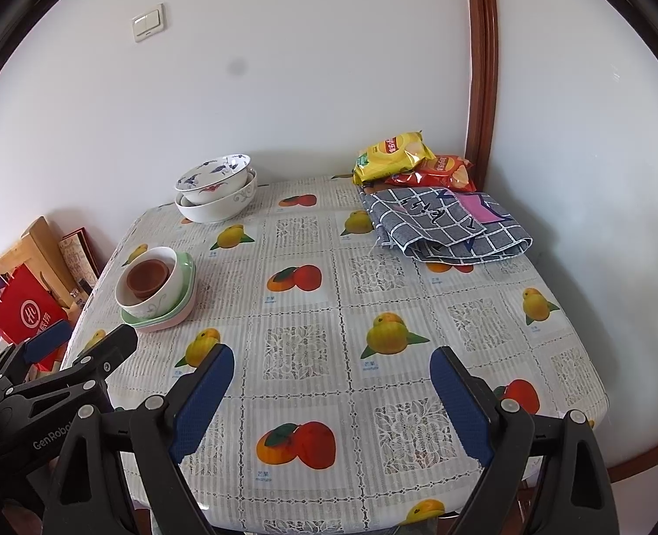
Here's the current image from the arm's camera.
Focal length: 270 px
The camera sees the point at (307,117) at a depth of 0.581 m.
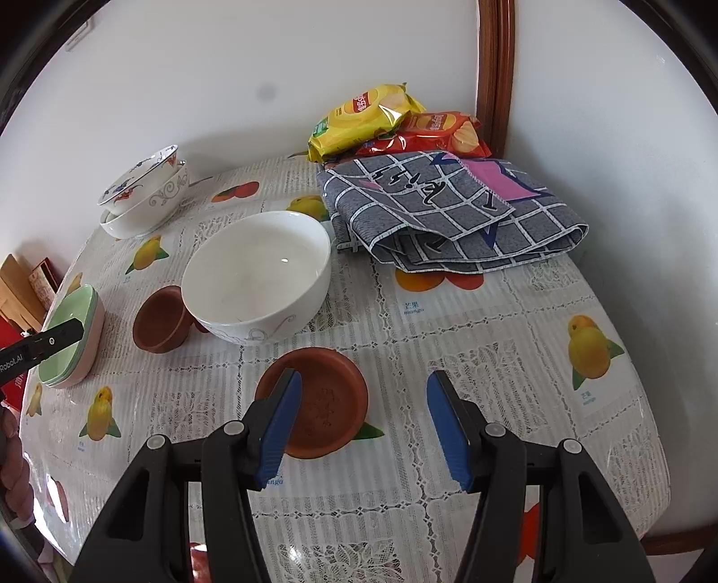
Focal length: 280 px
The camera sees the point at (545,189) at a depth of 0.266 m.
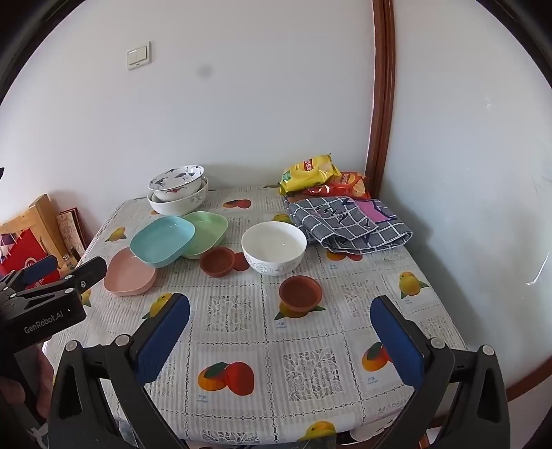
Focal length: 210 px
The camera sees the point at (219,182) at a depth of 0.710 m.
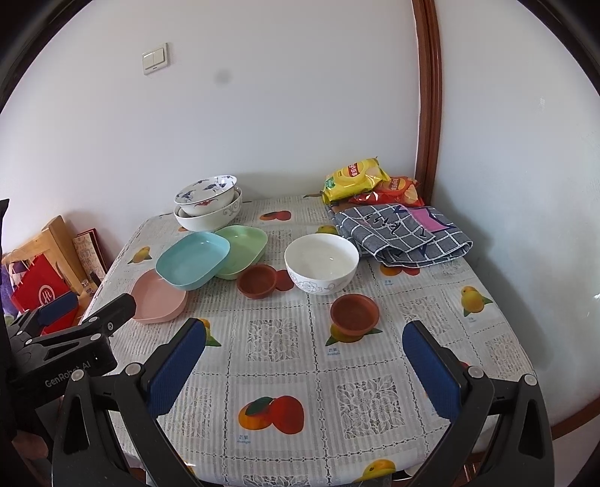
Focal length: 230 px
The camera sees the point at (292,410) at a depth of 0.242 m.
